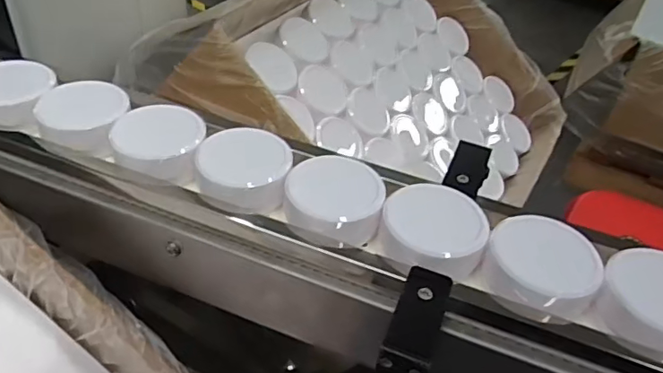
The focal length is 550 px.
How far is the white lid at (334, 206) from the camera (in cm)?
43.5
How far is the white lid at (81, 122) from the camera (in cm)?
47.6
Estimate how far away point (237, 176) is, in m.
0.442
